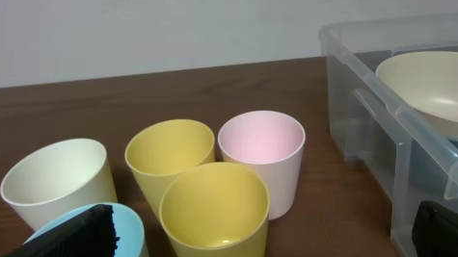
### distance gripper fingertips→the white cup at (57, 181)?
roughly 10.3 in

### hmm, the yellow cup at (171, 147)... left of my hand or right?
I'm going with left.

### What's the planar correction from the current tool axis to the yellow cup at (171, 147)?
It's 3.4 in to the left and 4.0 in down in the gripper's frame.

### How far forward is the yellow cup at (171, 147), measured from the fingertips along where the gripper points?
About 7.6 in.

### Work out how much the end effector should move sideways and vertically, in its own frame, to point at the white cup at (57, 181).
The in-plane displacement from the gripper axis to the white cup at (57, 181) amounts to 7.2 in to the left and 4.4 in down.

